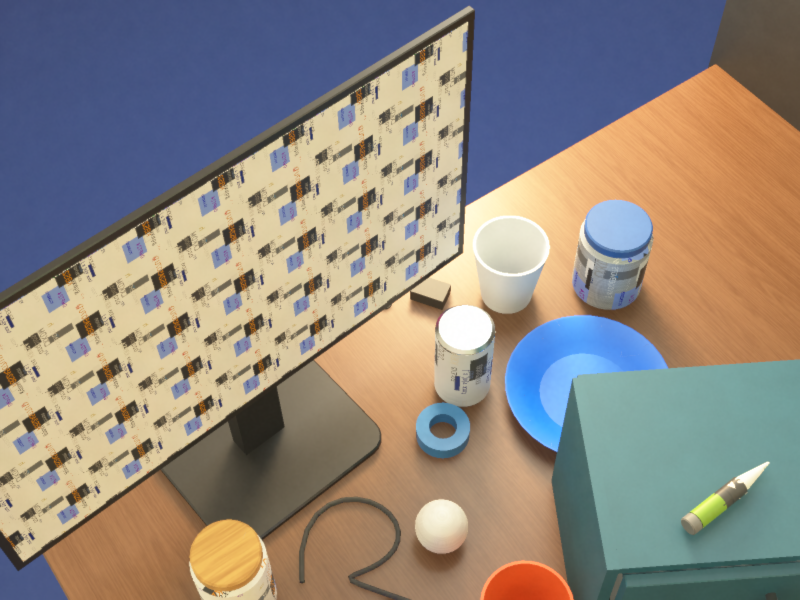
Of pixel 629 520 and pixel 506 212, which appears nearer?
pixel 629 520

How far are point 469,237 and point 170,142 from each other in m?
1.451

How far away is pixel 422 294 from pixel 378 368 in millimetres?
110

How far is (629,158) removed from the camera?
1577 mm

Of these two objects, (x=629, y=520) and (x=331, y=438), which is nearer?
(x=629, y=520)

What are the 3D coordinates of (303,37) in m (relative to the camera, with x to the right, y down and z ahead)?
(-0.246, -0.669, 2.974)

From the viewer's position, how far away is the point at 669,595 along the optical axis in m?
1.041

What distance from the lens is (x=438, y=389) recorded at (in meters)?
1.356

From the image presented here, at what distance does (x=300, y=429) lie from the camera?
4.384 ft

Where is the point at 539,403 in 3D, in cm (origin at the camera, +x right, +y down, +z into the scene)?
(16.2, 12.0, 135.6)

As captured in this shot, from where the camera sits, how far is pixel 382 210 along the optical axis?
115.8cm

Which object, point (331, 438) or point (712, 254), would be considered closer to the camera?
point (331, 438)

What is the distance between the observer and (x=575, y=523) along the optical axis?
45.72 inches

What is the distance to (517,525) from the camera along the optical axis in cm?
127.5

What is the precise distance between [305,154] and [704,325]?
631 mm

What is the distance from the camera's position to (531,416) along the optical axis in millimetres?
1336

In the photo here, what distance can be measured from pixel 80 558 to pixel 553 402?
1.826ft

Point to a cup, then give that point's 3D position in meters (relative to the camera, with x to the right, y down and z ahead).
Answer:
(509,256), at (0.136, -0.054, 1.445)
